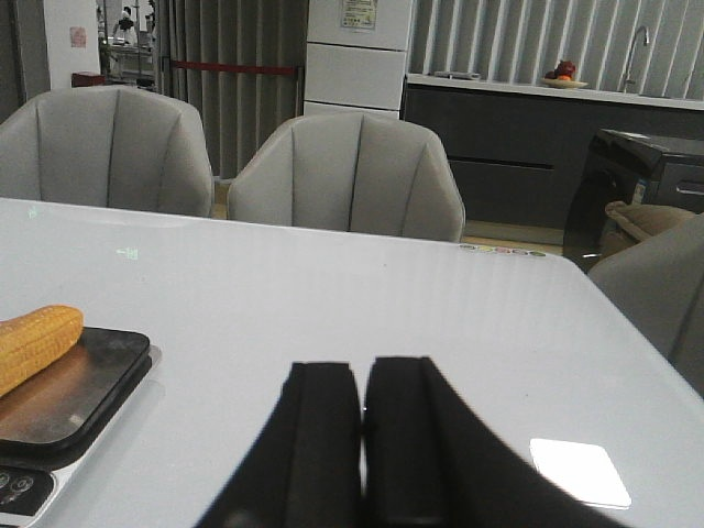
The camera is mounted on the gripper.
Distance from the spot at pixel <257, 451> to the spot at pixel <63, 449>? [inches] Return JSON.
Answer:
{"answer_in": 12}
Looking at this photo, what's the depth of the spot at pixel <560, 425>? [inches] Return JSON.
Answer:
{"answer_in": 18}
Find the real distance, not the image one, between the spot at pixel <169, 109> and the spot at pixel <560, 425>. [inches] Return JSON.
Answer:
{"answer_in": 40}
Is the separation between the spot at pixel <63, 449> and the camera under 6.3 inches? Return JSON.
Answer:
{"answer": false}
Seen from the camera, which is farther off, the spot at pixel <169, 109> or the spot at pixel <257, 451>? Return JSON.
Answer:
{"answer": "spot at pixel <169, 109>"}
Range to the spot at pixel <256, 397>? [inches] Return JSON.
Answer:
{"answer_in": 18}
